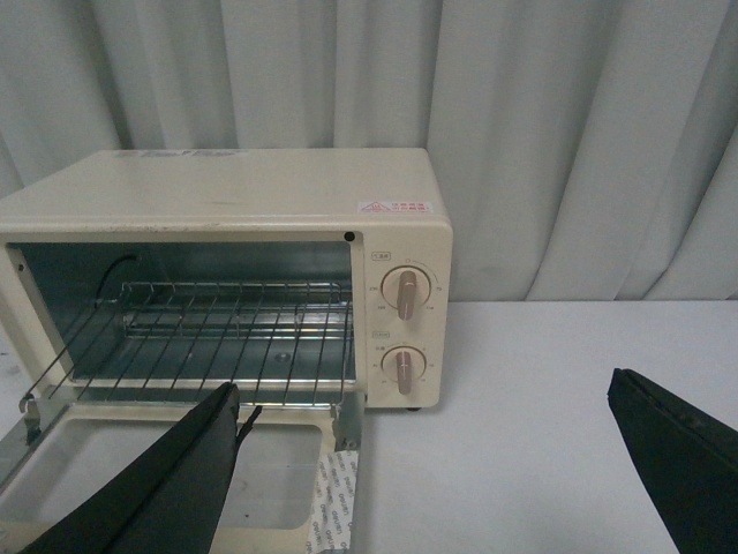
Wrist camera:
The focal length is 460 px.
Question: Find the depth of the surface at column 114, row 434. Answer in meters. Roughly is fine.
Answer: 0.41 m.

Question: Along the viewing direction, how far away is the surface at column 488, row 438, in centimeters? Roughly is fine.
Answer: 41 cm.

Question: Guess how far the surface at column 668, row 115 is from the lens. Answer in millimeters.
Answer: 443 mm.

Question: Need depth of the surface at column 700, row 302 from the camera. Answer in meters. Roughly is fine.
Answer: 0.60 m.

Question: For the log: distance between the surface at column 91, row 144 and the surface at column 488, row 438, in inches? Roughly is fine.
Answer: 20 in.

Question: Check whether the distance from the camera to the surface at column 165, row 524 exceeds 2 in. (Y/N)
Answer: Y.

